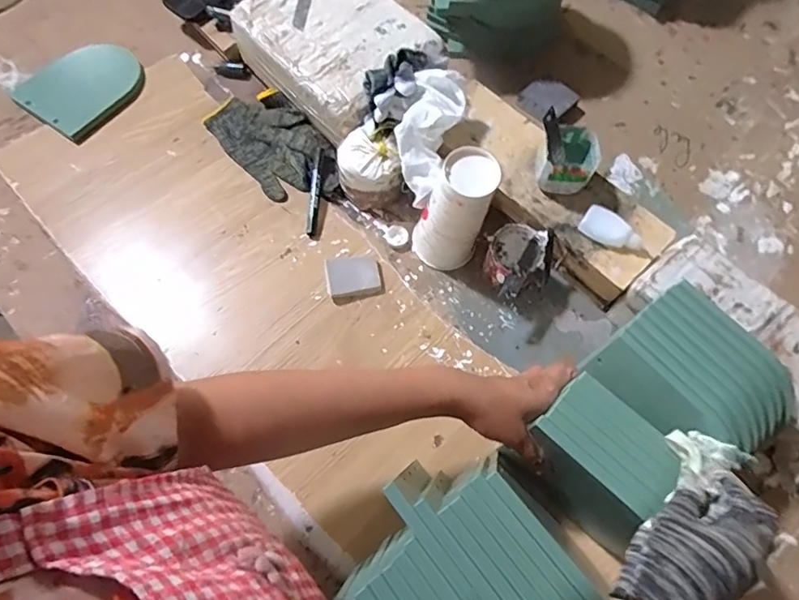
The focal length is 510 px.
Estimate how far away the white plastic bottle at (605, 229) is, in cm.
60.9
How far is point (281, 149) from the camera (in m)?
0.717
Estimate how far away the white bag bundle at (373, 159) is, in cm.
67.9
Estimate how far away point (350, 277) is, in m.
0.656
